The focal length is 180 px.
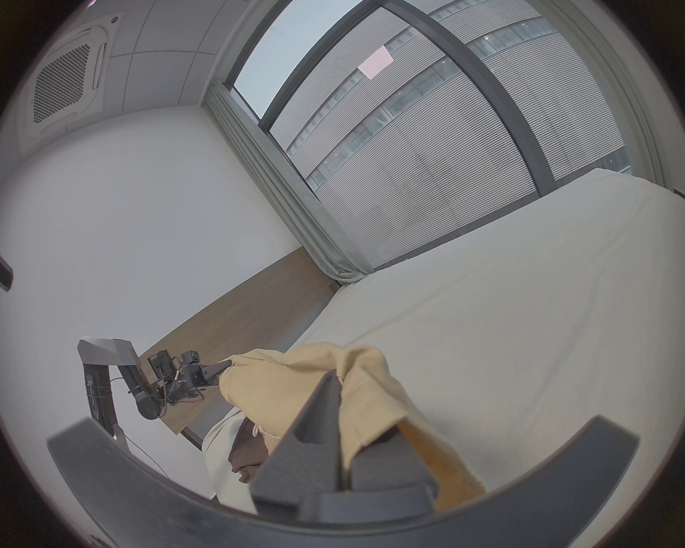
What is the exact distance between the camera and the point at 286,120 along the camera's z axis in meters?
1.193

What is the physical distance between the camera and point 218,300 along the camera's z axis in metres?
0.932

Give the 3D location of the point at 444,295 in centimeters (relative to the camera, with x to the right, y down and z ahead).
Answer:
(35.1, 7.1, 58.2)

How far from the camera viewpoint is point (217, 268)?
1.029 m

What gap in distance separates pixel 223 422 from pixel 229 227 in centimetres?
118.2

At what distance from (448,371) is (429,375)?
0.153 ft

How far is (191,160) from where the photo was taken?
3.567ft

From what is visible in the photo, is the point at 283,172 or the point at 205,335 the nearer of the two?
the point at 205,335

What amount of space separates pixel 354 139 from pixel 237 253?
1.103 meters

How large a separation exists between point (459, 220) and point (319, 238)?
968 mm

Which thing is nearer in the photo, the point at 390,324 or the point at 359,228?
the point at 390,324

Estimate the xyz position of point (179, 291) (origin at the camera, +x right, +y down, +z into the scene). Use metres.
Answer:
(-0.911, 0.091, 0.837)

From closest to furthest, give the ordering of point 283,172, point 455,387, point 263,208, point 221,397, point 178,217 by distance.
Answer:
point 455,387, point 221,397, point 178,217, point 283,172, point 263,208

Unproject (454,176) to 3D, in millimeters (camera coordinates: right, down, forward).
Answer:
(670, -583, 915)

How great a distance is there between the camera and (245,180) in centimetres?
138.0

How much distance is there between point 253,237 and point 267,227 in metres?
0.160

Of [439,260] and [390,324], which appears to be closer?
[390,324]

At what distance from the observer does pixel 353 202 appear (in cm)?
129.7

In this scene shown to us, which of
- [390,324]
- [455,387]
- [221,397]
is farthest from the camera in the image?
[221,397]

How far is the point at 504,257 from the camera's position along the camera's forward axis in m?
0.509

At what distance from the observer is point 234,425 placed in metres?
0.529

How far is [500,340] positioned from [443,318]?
0.634 feet

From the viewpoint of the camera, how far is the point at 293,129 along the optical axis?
121.0 centimetres
